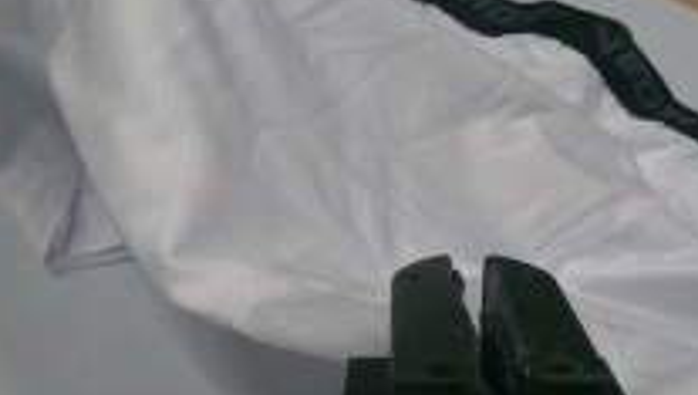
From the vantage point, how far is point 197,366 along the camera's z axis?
213 mm

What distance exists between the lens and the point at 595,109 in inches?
12.85

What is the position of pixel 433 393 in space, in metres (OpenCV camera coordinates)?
(0.009, 0.021, 0.075)

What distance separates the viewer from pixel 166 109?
0.16 m

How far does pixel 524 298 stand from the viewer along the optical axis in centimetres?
9.4

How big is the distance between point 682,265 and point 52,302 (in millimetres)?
201

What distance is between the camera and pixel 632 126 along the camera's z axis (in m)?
0.32

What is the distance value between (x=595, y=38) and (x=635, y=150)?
0.07 m

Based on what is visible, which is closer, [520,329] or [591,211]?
[520,329]

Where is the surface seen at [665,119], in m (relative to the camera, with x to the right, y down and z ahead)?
(0.145, -0.036, 0.329)

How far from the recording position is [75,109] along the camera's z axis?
0.538 feet

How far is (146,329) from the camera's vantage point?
0.728 ft

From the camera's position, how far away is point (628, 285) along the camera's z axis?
234 millimetres

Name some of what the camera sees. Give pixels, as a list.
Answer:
- fabric (284, 119)

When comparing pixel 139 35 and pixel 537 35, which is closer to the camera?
pixel 139 35

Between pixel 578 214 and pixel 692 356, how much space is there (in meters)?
0.06

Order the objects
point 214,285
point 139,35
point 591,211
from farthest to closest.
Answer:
point 591,211
point 139,35
point 214,285

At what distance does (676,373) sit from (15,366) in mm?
192
